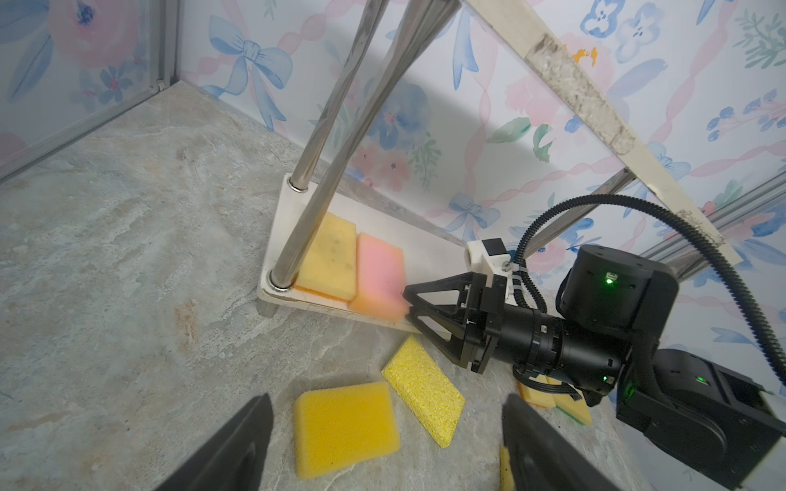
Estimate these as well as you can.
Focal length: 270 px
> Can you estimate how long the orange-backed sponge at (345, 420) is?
Around 11.5 centimetres, longest side.
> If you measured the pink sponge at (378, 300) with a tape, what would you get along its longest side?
9.9 centimetres end to end.
